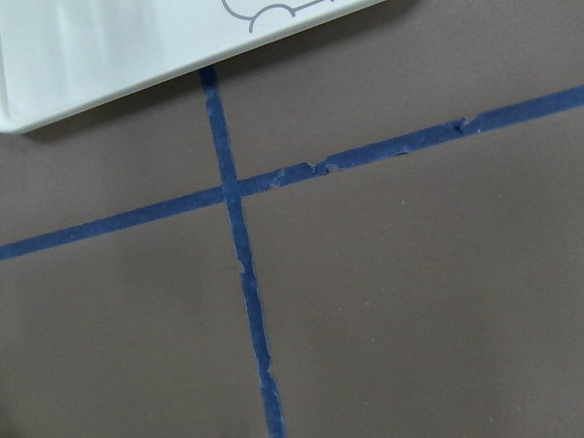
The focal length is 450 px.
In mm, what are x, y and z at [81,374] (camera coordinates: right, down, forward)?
(-132, 98, 282)

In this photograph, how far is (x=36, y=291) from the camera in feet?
0.971

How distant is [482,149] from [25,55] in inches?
11.94

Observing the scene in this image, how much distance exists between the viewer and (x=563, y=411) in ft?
0.681

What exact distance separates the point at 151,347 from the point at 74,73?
185 mm

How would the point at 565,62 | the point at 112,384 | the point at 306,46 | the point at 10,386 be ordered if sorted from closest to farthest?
the point at 565,62 → the point at 306,46 → the point at 112,384 → the point at 10,386

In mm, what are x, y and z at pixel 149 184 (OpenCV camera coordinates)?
(-88, -21, 277)

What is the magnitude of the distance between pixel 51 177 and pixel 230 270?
0.469 feet

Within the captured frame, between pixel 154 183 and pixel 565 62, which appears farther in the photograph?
pixel 154 183

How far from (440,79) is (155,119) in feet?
0.556

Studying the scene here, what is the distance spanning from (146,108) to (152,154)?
30mm

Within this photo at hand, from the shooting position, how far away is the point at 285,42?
0.849ft

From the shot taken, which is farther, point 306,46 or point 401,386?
point 306,46

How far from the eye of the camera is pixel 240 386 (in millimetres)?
252

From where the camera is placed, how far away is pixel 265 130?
0.848ft

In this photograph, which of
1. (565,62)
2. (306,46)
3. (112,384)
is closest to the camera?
(565,62)

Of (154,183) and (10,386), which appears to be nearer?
(154,183)

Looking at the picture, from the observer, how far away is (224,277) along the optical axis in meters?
0.259

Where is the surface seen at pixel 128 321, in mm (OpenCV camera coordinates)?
(-100, 63, 275)

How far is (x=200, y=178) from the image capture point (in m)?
0.268

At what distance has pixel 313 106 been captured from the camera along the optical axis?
251 millimetres

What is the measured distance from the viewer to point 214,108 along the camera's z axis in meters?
0.268

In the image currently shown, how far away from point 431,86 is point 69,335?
26.5 cm
